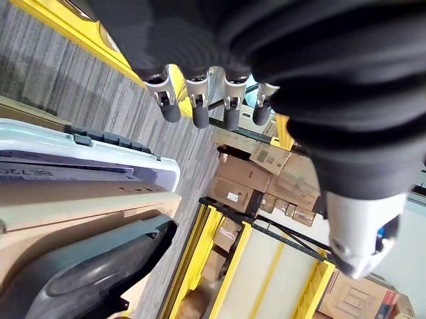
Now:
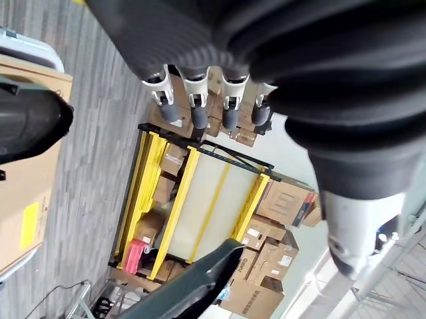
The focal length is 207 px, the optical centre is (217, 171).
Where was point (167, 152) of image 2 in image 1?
[221, 226]
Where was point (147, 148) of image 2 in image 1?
[203, 221]
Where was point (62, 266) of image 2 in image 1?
out of view
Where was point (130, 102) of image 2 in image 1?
[196, 179]
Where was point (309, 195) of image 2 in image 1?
[389, 295]
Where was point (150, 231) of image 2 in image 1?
[192, 313]
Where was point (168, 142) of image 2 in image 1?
[223, 216]
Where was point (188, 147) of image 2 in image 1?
[243, 223]
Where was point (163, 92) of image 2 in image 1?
on the gripper
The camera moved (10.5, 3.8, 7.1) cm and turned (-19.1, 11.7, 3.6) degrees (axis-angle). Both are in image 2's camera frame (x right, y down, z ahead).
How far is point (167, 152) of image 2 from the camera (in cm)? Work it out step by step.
Match in image 1: (221, 226)
Lens distortion: small
Without the rotation = (221, 226) rotated by (19.1, -11.7, -3.6) degrees = (180, 157)
Parallax in x = 180 - 167 = 13 px
Pixels from centre = 180 - 217 = -37 px
Depth = (focal length · move right - pixels from centre · move ahead) / parallax = (207 · 10.5 - (-37) · 7.1) / 13 = (2173.5 - (-262.7)) / 13 = 2436.2 / 13 = 187.4 cm
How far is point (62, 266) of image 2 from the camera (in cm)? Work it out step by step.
Match in image 1: out of view, so can't triangulate
Depth by eye ≈ 148.2 cm
